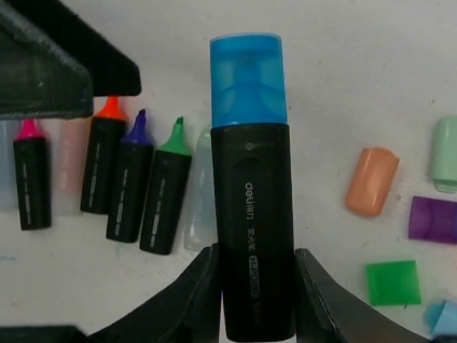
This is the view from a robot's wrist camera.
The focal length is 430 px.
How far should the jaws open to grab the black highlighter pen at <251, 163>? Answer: approx. 1.0in
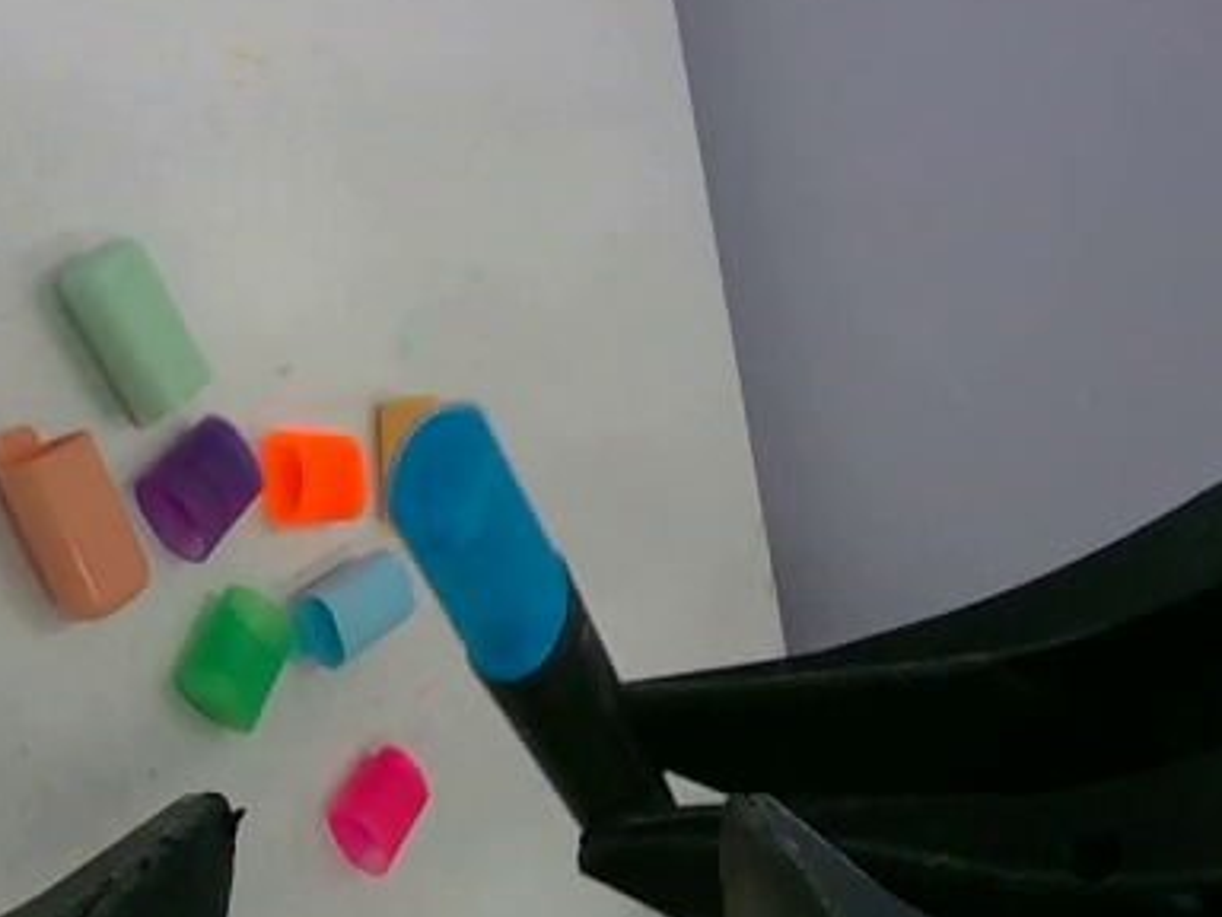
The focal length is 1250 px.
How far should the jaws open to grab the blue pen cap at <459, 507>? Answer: approx. 0.7in
